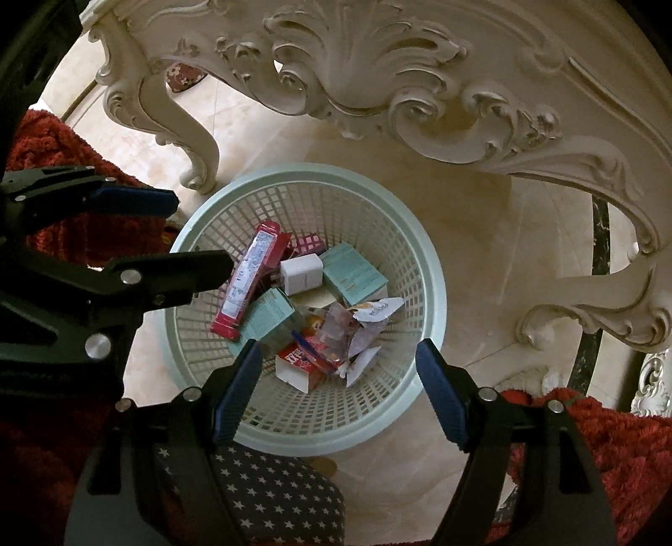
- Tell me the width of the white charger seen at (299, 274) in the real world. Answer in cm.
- 4.8 cm
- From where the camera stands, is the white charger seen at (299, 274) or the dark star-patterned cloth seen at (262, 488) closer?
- the dark star-patterned cloth
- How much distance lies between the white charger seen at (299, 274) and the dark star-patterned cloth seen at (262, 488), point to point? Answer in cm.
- 22.9 cm
